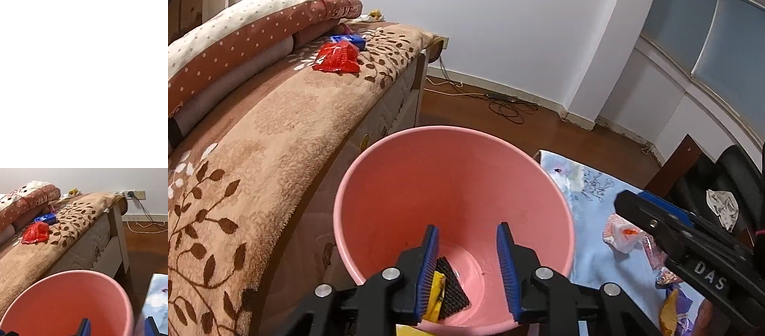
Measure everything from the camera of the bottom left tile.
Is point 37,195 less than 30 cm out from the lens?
Nope.
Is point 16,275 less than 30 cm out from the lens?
Nope.
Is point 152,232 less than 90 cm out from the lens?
Nope.
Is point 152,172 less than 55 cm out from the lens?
Nope.
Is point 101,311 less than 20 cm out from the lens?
Nope.
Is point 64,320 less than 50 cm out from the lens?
Yep.
